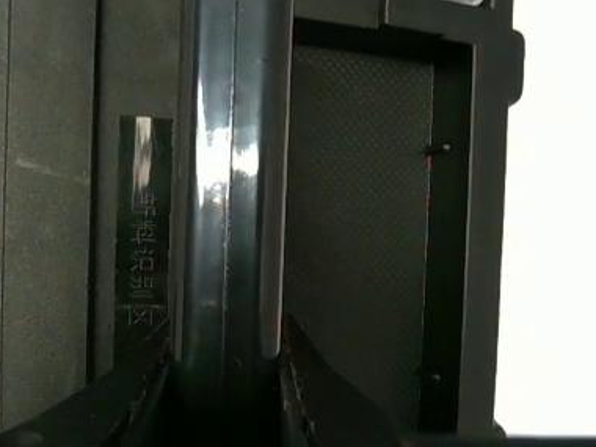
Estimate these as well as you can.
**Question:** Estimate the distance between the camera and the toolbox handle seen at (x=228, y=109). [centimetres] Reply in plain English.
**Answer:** Roughly 10.5 cm from the viewpoint.

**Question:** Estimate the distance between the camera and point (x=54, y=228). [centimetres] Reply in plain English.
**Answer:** Roughly 14.2 cm from the viewpoint.

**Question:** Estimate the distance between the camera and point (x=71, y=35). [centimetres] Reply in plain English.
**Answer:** Roughly 14.4 cm from the viewpoint.

